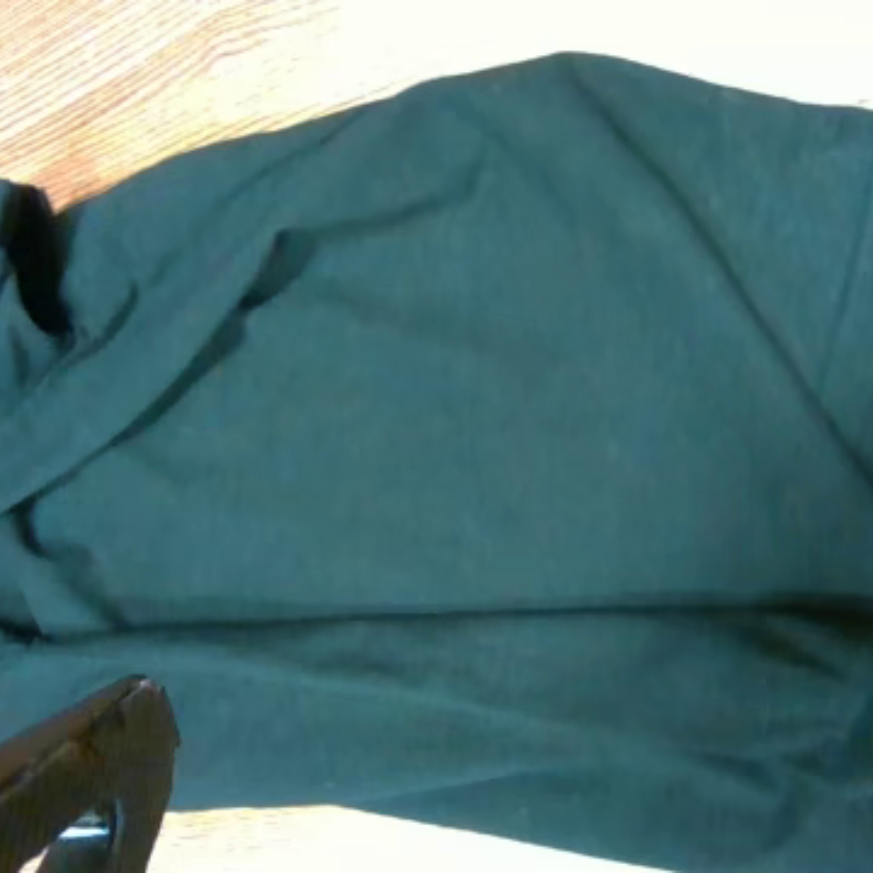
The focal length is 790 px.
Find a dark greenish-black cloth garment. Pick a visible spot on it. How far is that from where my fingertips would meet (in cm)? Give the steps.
Where the fingertips would meet: pixel (524, 722), depth ≈ 9.5 cm
Dark greenish-black cloth garment: pixel (401, 435), depth ≈ 33.1 cm
Ahead = object depth - fingertip depth = 33.1 - 9.5 = 23.6 cm
Right of the fingertips ≈ -5.2 cm
Down from the fingertips ≈ -3.4 cm
Straight-line distance = √(ahead² + right² + down²) = √(23.6² + (-5.2)² + (-3.4)²) = 24.4 cm
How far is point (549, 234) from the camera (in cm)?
30.8
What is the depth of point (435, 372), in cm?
32.5
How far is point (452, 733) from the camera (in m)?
0.334
